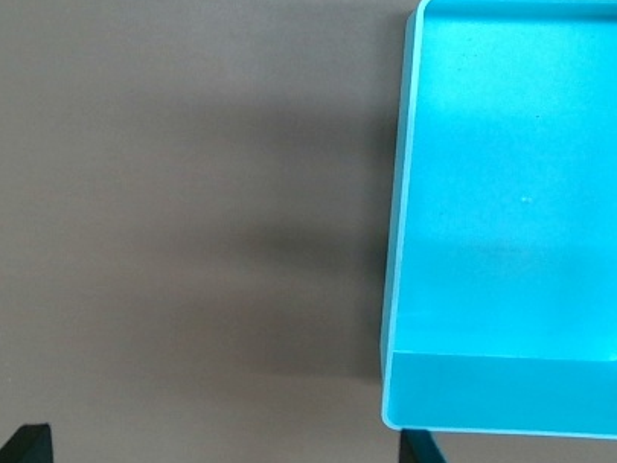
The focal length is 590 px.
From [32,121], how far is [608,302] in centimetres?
52.3

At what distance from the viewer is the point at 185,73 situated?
1.543ft

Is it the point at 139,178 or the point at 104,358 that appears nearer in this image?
the point at 139,178

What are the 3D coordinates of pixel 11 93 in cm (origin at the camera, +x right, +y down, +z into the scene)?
(-24.8, -11.5, 47.4)

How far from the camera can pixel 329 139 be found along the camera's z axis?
1.602 ft

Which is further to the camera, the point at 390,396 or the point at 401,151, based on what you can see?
the point at 390,396

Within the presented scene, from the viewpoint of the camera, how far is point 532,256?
0.522 m

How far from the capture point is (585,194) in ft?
1.654

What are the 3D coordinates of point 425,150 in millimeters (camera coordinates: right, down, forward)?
(96, -67, 492)

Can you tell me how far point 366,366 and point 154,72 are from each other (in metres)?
0.324

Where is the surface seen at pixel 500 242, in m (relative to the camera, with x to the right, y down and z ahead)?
(0.164, 0.010, 0.518)

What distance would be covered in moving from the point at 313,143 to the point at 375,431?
291mm

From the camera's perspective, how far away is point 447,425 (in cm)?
45.8

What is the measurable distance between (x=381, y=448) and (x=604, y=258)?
10.74 inches

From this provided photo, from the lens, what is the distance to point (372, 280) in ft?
1.738

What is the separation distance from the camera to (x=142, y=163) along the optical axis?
1.620ft

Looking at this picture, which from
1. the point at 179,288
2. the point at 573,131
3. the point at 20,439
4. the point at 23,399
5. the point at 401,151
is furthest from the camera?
the point at 23,399

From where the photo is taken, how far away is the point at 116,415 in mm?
578

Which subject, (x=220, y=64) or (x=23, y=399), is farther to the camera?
(x=23, y=399)

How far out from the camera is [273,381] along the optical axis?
0.564m

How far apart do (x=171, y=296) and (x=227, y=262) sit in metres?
0.063

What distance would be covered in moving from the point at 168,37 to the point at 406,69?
0.615 ft

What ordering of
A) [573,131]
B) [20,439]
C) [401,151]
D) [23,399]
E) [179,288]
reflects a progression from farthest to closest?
[23,399]
[179,288]
[573,131]
[401,151]
[20,439]
